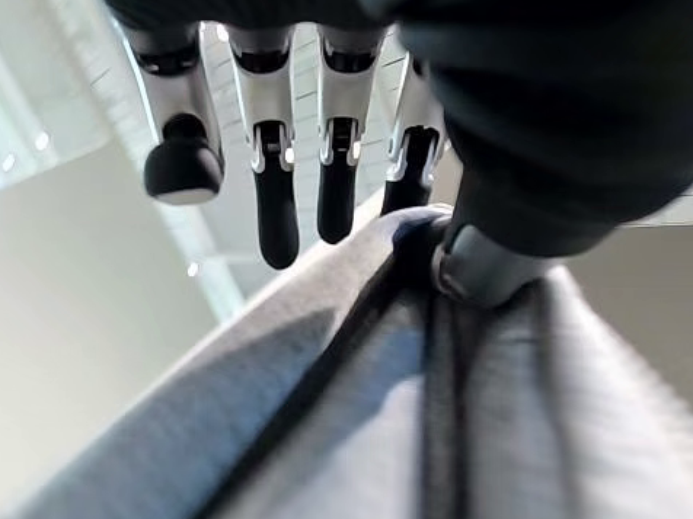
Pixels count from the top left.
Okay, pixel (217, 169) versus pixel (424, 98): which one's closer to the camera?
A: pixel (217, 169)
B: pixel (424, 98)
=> A
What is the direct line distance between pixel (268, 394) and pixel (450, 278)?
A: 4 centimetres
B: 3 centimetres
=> A
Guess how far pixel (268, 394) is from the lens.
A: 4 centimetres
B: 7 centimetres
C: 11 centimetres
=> B
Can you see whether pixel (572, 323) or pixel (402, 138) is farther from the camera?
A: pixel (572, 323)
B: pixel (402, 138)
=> B
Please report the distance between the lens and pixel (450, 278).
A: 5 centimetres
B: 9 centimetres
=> B
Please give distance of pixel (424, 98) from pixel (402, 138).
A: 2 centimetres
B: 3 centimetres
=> A
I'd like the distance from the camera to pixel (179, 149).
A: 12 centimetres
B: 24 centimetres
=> A
